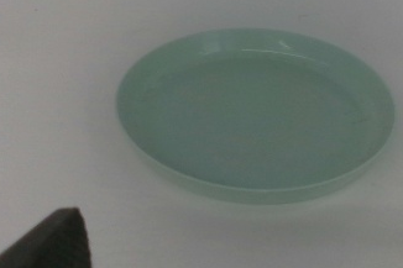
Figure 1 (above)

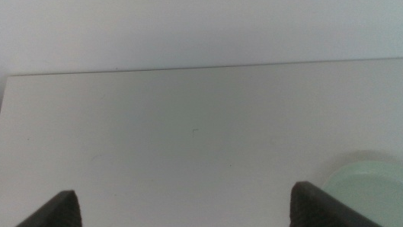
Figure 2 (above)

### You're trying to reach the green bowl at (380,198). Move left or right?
Right.

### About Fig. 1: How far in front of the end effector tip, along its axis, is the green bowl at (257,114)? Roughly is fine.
Roughly 250 millimeters.

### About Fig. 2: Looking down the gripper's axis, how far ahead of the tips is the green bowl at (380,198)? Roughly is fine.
Roughly 286 millimeters.

